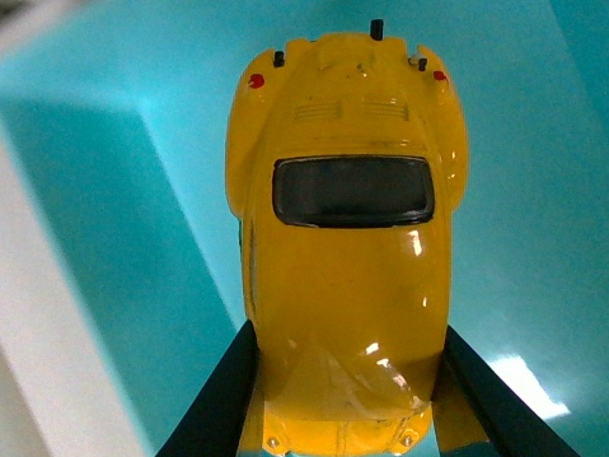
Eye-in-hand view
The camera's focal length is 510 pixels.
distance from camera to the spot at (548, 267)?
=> 26.9 centimeters
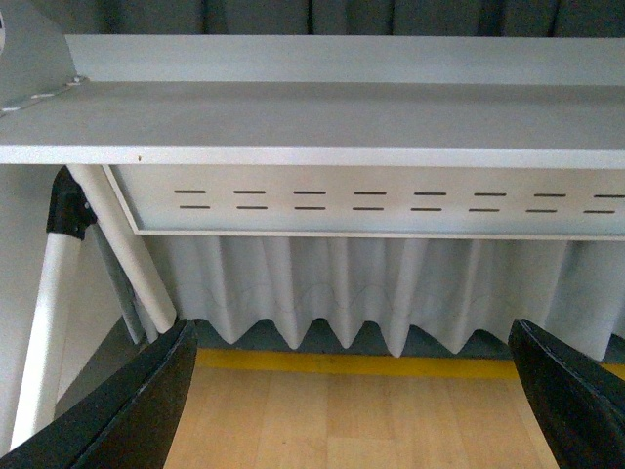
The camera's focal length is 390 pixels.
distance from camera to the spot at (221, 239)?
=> 69.3 centimeters
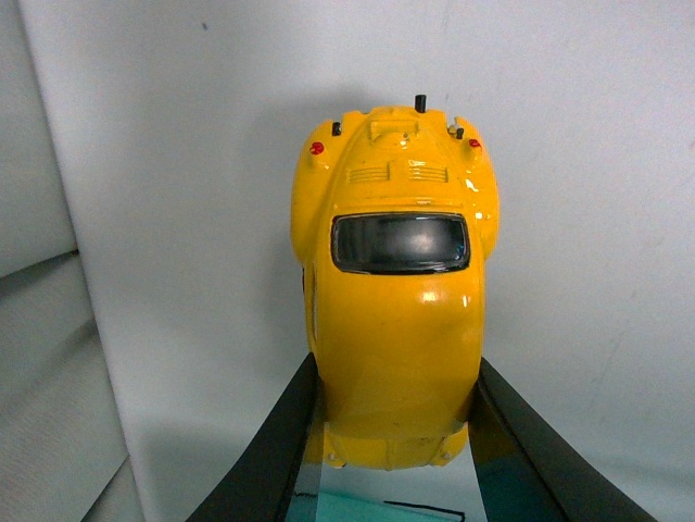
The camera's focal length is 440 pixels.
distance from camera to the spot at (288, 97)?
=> 14.3 centimeters
